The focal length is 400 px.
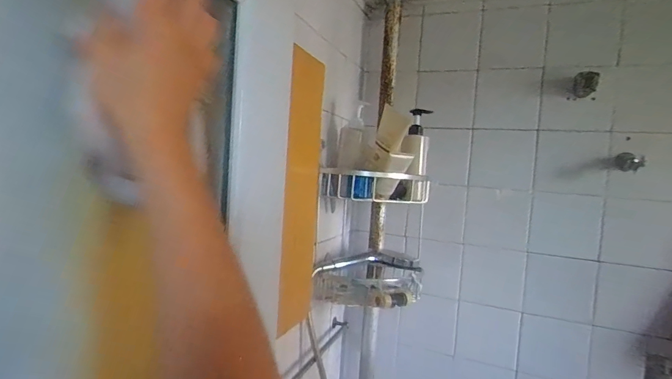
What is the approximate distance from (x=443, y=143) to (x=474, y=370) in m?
0.597

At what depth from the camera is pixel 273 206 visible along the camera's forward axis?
1.611ft

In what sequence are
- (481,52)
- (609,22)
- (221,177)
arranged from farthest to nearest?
1. (481,52)
2. (609,22)
3. (221,177)

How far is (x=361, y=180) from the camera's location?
818 mm

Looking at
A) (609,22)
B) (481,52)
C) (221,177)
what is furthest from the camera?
(481,52)

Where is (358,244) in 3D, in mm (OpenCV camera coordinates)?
(61, 148, 1064)

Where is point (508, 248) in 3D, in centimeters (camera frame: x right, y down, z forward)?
(43.5, 14.9, 100.5)

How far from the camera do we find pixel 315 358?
0.825 meters

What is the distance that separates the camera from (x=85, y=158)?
0.280 meters

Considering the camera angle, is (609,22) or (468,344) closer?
(609,22)

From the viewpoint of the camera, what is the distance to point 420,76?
1048 millimetres

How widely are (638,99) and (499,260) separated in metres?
0.466

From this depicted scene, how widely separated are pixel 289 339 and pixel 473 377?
0.527 m

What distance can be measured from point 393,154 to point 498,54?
1.363 ft

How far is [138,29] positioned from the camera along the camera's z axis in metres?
0.278

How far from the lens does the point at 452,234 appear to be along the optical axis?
1.081m

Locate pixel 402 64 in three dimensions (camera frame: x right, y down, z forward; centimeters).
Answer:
(17.6, -33.2, 105.4)

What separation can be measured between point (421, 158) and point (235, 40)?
581 mm

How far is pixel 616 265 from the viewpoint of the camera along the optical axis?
883 mm

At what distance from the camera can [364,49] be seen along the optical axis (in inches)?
41.94

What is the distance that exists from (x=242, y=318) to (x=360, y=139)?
0.649 meters

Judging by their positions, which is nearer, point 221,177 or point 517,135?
point 221,177

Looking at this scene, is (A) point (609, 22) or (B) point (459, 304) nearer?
(A) point (609, 22)
